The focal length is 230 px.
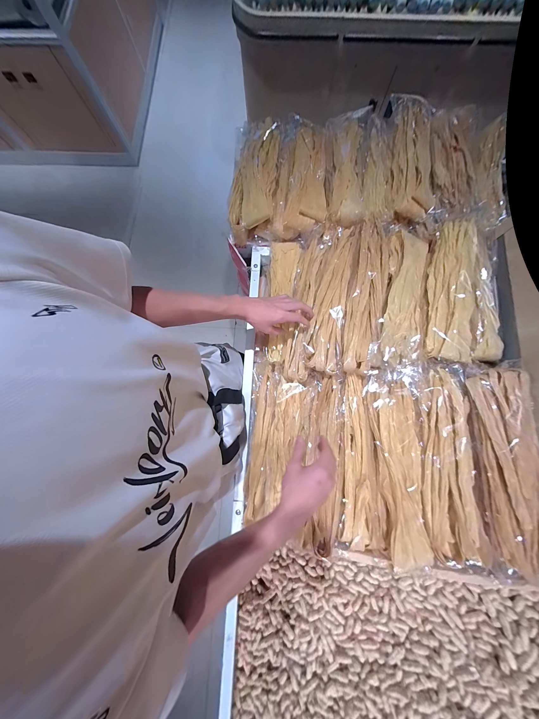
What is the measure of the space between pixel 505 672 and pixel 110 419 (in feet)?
2.66

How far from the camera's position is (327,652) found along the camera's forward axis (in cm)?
53.7

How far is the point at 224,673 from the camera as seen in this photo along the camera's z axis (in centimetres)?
52.9

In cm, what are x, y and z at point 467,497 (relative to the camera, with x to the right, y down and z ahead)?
(35.9, 24.9, 41.9)

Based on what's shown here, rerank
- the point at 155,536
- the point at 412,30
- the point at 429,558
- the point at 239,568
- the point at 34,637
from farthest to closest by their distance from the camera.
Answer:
the point at 412,30 > the point at 429,558 > the point at 239,568 > the point at 155,536 > the point at 34,637

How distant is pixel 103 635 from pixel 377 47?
213.0 centimetres

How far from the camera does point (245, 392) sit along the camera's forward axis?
2.068 ft

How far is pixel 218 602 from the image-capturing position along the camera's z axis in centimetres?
34.1

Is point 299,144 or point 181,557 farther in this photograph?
point 299,144

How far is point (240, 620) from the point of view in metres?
0.57

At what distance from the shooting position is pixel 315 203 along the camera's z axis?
0.62 meters

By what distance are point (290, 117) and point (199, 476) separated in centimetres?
100.8

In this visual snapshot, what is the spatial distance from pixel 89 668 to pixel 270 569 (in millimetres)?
599

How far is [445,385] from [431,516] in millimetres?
255

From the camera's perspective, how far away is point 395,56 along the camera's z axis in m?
1.20

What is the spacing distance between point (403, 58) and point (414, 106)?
107.2 centimetres

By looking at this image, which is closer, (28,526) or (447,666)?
(28,526)

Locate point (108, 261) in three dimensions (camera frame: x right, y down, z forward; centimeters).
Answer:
(-21.7, -13.2, 31.2)

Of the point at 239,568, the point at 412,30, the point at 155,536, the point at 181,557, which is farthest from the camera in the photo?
the point at 412,30

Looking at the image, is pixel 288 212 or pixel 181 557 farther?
pixel 288 212

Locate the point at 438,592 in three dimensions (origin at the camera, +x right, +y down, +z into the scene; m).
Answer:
(0.365, 0.503, 0.501)

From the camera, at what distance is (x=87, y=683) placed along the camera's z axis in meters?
0.14

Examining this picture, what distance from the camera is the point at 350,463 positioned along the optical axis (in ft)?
1.60
